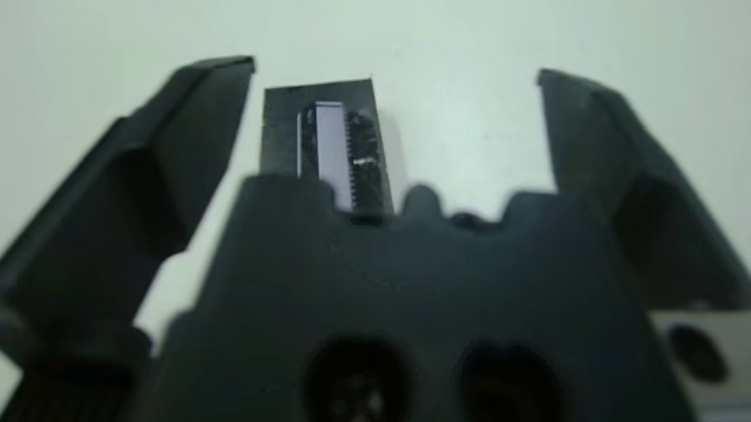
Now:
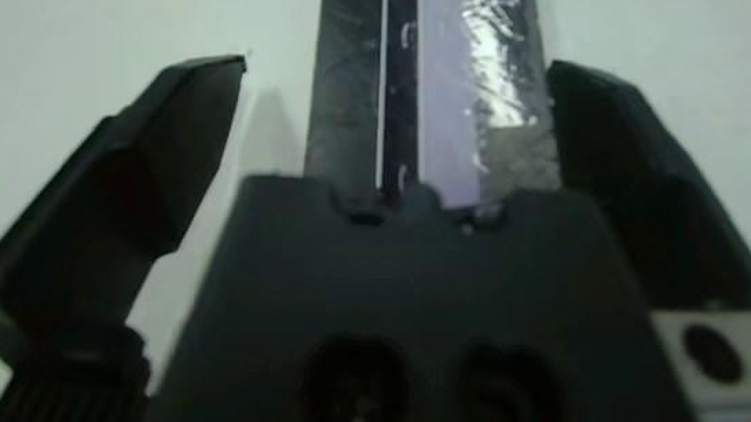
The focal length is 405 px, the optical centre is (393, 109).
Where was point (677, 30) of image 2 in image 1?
[474, 181]
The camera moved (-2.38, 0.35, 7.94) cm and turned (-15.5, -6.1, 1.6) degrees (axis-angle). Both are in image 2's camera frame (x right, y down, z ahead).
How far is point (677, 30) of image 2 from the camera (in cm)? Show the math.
In image 1: (474, 181)
Lens distortion: small
With the camera's turn undone = (474, 181) rotated by (15.5, 6.1, -1.6) degrees = (520, 68)
Disparity in x = 520 - 677 = -157 px
Pixels from centre = 520 - 393 = 127 px
Depth = (focal length × move right - pixels from centre × move ahead) / disparity = (405 × (-2.38) - 127 × 7.94) / (-157) = (-963.9 - 1008.38) / (-157) = -1972.28 / (-157) = 12.6 cm
